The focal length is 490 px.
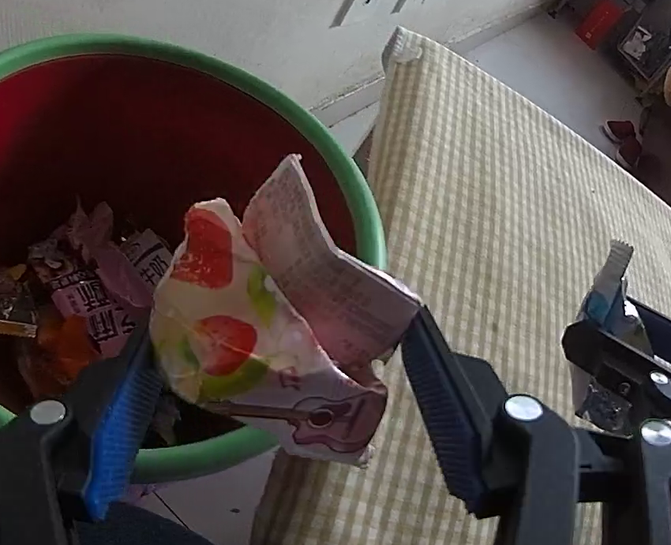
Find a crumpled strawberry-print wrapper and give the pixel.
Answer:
(267, 329)

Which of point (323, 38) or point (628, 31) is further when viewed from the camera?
point (628, 31)

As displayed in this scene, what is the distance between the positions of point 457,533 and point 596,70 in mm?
2297

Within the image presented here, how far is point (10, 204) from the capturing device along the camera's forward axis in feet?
0.905

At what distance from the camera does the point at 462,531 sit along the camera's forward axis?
233mm

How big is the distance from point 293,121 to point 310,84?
531 millimetres

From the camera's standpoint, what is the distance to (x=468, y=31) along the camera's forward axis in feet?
4.135

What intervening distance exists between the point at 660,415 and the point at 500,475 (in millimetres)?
107

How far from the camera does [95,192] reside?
340 mm

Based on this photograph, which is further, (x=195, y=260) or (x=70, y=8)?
(x=70, y=8)

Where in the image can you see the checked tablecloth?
[511, 218]

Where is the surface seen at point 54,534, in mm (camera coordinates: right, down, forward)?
(-34, 36, 49)

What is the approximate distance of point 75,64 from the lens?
0.237 metres

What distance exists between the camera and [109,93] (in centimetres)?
26.9

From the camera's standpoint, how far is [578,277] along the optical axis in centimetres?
36.8

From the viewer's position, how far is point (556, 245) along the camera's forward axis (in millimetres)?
372

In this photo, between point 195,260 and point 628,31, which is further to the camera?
point 628,31

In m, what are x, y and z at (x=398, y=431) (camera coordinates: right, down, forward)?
(0.034, 0.084, 0.245)

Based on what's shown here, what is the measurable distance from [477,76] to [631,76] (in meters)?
2.301
